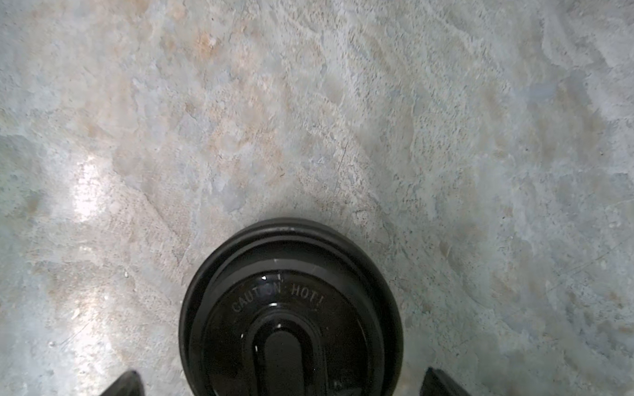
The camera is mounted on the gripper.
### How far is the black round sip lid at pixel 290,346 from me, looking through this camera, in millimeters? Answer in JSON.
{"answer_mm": 115}

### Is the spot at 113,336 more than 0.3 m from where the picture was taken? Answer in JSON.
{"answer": false}

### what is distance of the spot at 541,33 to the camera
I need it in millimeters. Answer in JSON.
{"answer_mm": 234}

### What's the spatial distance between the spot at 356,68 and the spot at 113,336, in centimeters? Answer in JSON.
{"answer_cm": 19.0}

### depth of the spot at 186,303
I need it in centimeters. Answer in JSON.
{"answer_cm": 12.6}

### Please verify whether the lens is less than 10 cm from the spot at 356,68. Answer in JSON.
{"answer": false}

